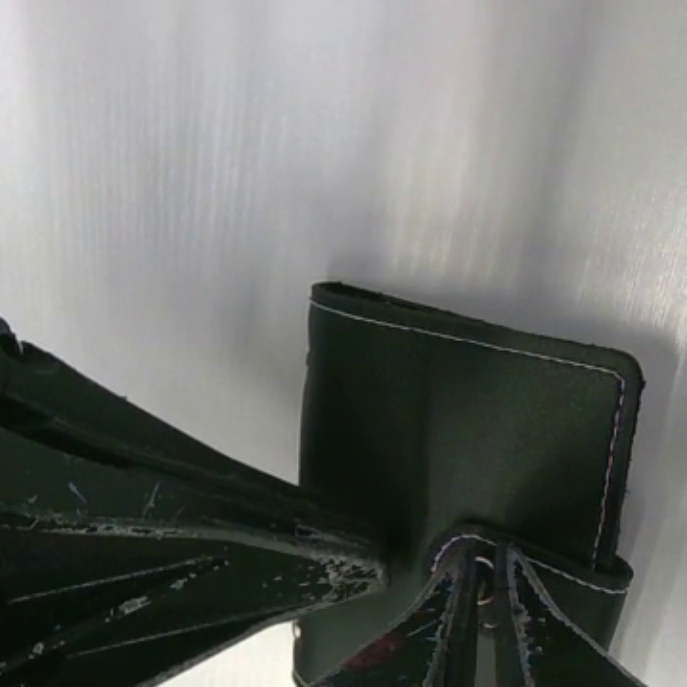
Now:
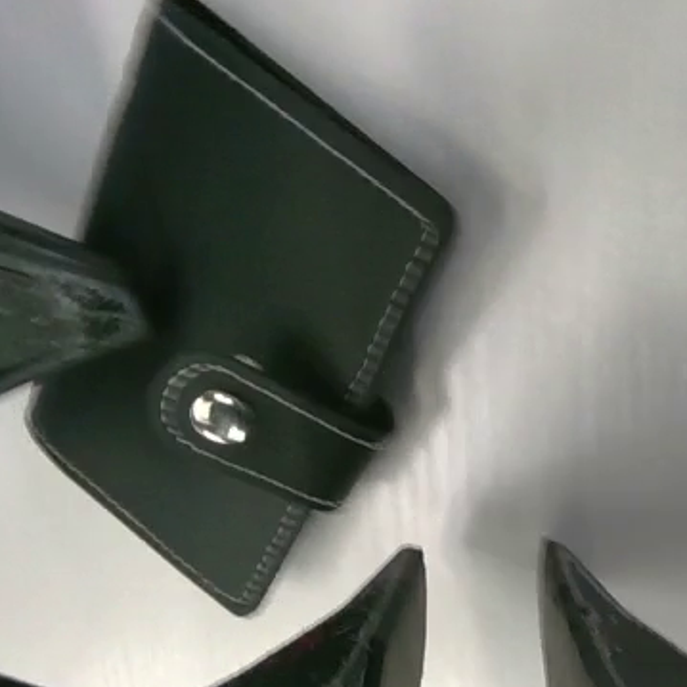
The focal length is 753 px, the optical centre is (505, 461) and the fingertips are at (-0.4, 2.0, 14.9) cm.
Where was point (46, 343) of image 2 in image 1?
[306, 598]
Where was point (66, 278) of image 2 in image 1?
[330, 557]
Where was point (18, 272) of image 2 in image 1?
[292, 555]
